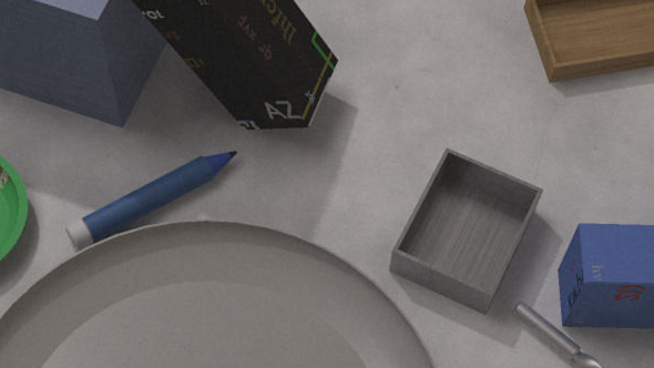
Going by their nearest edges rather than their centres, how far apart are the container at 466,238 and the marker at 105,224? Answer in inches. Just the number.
4.0

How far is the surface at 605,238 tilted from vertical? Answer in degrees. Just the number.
90

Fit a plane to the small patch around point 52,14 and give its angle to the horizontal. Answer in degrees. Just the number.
90

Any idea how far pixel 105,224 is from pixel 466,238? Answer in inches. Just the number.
7.5

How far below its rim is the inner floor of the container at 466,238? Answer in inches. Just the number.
0.9

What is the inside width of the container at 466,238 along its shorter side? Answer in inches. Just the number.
2.0

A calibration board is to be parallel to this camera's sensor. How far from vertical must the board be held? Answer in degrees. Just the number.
61

